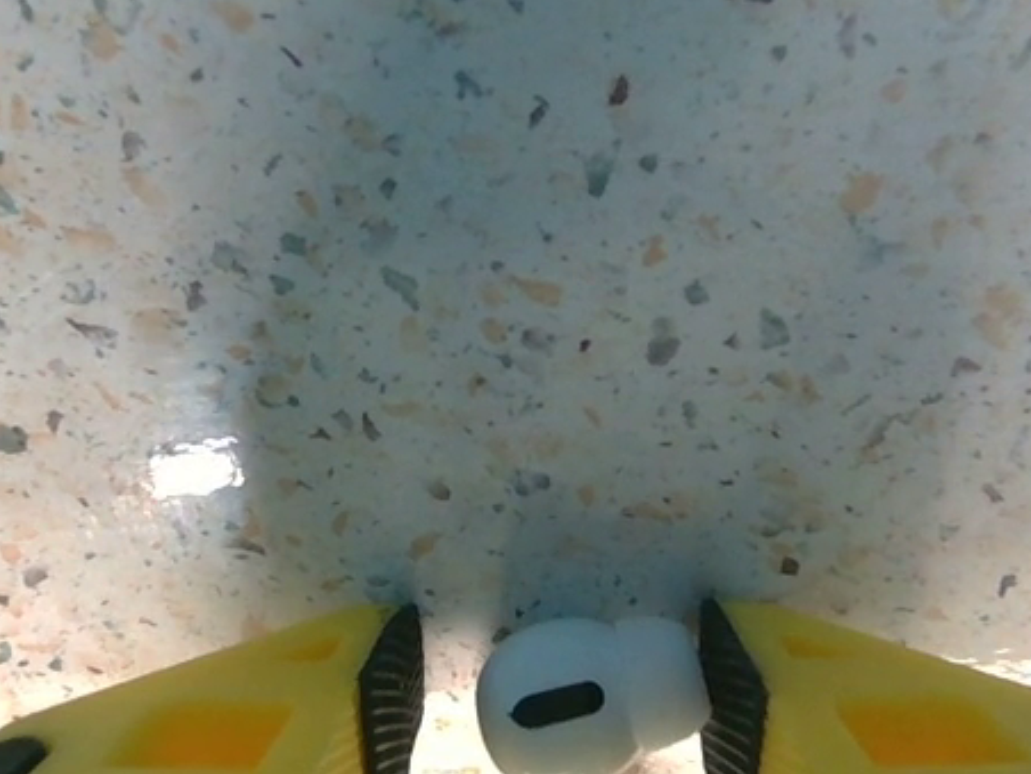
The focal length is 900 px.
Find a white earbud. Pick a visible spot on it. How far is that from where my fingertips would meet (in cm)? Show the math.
Where the fingertips would meet: at (557, 644), depth ≈ 9.3 cm
White earbud: at (587, 699), depth ≈ 8.3 cm
Forward = object depth - fingertip depth = 8.3 - 9.3 = -1.0 cm
Right of the fingertips ≈ 0.3 cm
Down from the fingertips ≈ 0.1 cm
Straight-line distance = sqrt(forward^2 + right^2 + down^2) = sqrt((-1.0)^2 + 0.3^2 + 0.1^2) = 1.0 cm
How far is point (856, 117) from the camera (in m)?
0.07
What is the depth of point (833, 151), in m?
0.07
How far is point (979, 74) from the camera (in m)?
0.07
